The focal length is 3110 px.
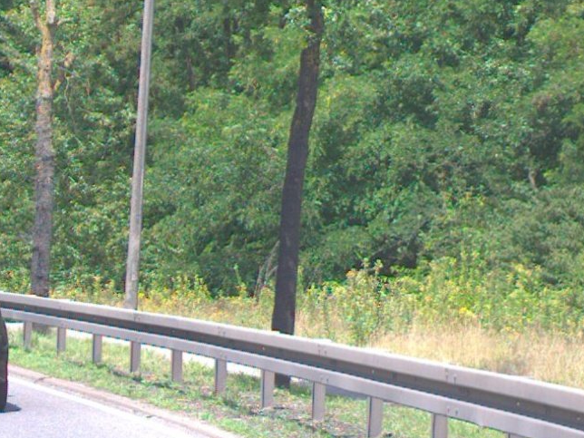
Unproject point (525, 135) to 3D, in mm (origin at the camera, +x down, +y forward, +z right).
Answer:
(-1493, 56353, 4207)

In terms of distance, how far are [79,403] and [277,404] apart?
2323mm

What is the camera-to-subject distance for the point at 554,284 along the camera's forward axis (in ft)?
149

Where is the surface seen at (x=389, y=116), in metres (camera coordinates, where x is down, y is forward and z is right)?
(-1.90, 58.23, 1.82)

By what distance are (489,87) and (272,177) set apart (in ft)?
14.2

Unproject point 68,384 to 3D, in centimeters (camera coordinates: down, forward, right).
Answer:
(166, 3139, -226)

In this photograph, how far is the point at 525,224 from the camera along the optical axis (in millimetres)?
54875

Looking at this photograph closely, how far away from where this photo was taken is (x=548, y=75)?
185 feet

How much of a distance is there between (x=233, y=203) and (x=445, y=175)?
399 centimetres

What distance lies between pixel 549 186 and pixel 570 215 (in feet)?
7.06

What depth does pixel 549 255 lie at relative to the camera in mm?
52906

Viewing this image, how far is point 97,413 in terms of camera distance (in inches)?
1053

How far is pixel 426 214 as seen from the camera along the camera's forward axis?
58.1m

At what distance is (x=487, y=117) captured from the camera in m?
57.0

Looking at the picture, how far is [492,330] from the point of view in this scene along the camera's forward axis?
123 feet

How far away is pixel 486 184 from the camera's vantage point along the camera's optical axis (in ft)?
191
